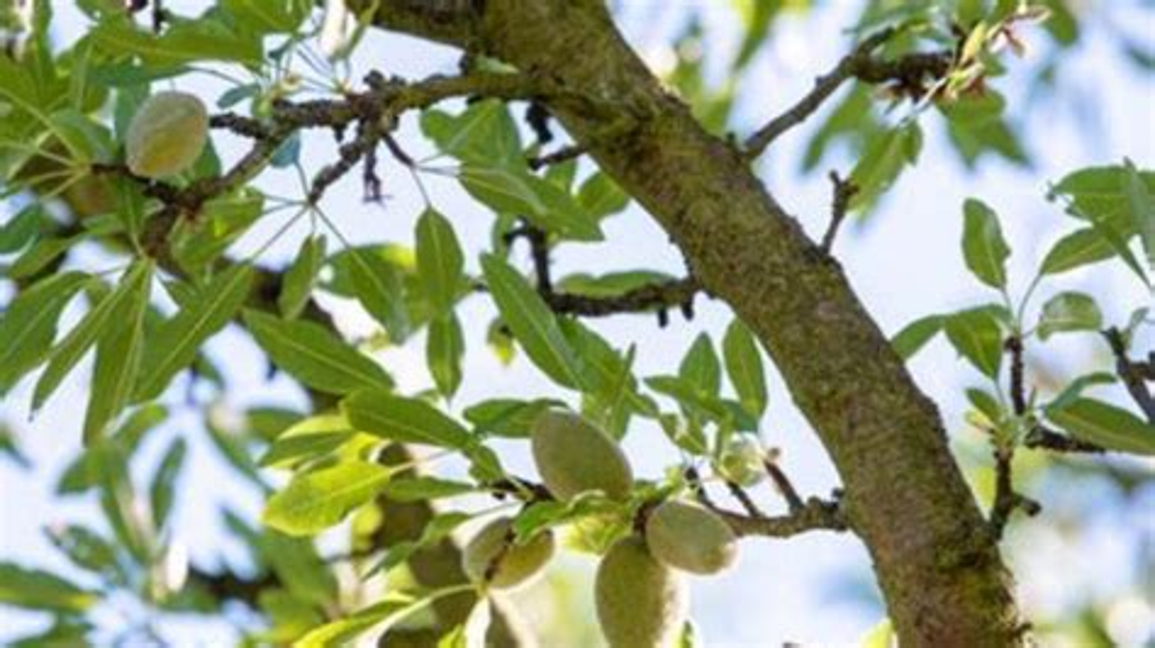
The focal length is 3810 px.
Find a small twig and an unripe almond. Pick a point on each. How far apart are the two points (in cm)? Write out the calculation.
Small twig: pixel (1007, 451), depth ≈ 122.9 cm
Unripe almond: pixel (578, 456), depth ≈ 123.9 cm
Offset across the image ≈ 13.8 cm
Depth offset = 123.9 - 122.9 = 1.0 cm
Distance = √(offset across the image² + depth offset²) = √(13.8² + 1.0²) = 13.8 cm
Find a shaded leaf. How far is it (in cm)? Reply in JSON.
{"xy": [315, 354], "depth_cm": 137.1}
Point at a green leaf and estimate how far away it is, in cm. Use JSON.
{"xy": [120, 352], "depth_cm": 128.3}
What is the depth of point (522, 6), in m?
1.28
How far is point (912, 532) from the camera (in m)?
1.14
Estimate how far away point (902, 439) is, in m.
1.16
